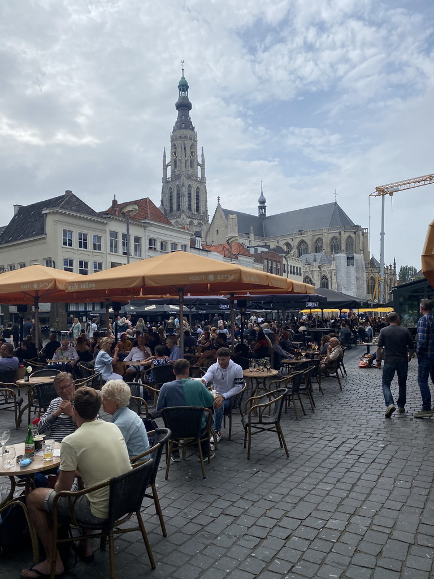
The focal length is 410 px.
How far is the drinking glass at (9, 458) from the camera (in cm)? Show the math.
Edges: (10, 446), (9, 468)
Physical size ≈ 17.2 cm
Size in pixels = √((10 - 9)² + (468 - 446)²) = 22 px
Depth = focal length × physical size / size in pixels = 410 × 17.2 / 22 = 320.5 cm
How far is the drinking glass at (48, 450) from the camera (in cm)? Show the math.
Edges: (49, 439), (47, 460)
Physical size ≈ 17.5 cm
Size in pixels = √((49 - 47)² + (460 - 439)²) = 21 px
Depth = focal length × physical size / size in pixels = 410 × 17.5 / 21 = 341.7 cm
